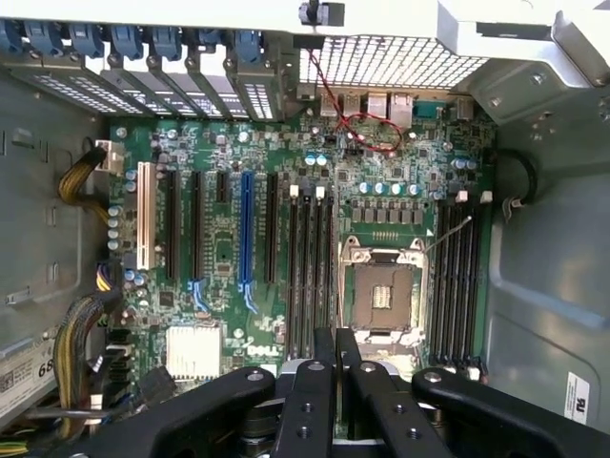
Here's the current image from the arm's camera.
(1) Estimate the true distance between the spot at (329, 92) and the spot at (305, 368).
(1) 0.219 m
(2) 0.153 m
(3) 0.107 m
Solution: 1
(2) Calculate the distance from the spot at (376, 95) to the spot at (497, 433).
(1) 0.247 m
(2) 0.135 m
Solution: 1
(3) distance camera the spot at (254, 322)
(1) 0.080 m
(2) 0.202 m
(3) 0.127 m
(4) 0.321 m
Solution: 4
(4) camera to the spot at (329, 92) distance pls
(1) 0.275 m
(2) 0.149 m
Solution: 1
(5) The spot at (497, 433) and the spot at (502, 366): which is further from the camera?
(1) the spot at (497, 433)
(2) the spot at (502, 366)
Solution: 2
